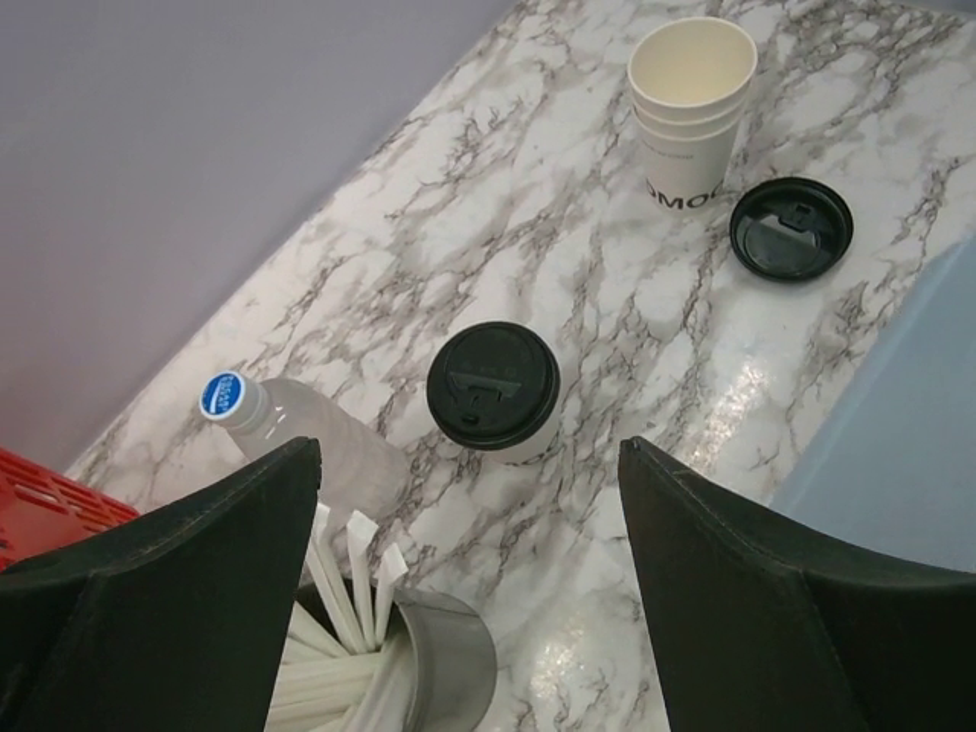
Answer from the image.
Report the distance the cup at pixel (693, 67) lies ahead of the fingertips along the gripper's heading.
A. 33.2 inches
B. 15.2 inches
C. 157.9 inches
D. 72.4 inches
Answer:
B. 15.2 inches
Relative to my fingertips, how far to the side is the cup at pixel (693, 67)?
A. 6.3 inches to the left
B. 6.3 inches to the right
Answer:
B. 6.3 inches to the right
